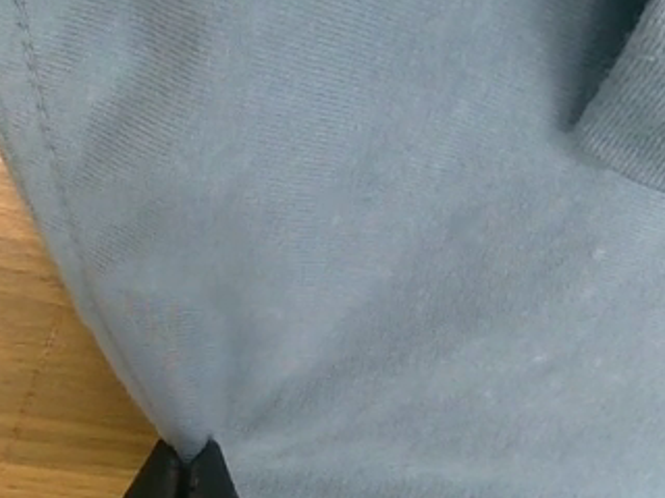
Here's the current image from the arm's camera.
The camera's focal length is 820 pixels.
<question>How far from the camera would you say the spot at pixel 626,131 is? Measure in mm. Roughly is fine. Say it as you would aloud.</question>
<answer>one hundred twenty-one millimetres</answer>
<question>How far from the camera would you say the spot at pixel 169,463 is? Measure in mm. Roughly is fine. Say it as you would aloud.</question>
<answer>one hundred twenty-five millimetres</answer>
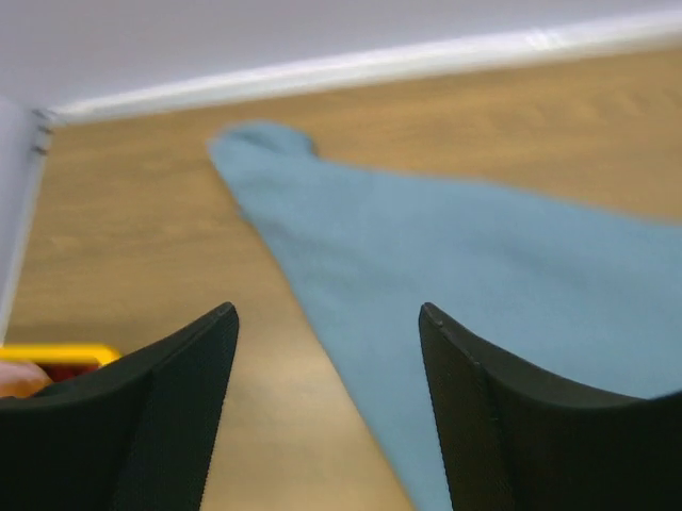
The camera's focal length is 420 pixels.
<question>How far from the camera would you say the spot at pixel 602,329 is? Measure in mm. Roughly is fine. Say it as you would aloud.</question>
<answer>three hundred twenty-two millimetres</answer>
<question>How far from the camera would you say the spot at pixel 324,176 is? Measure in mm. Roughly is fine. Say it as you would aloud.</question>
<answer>four hundred nine millimetres</answer>
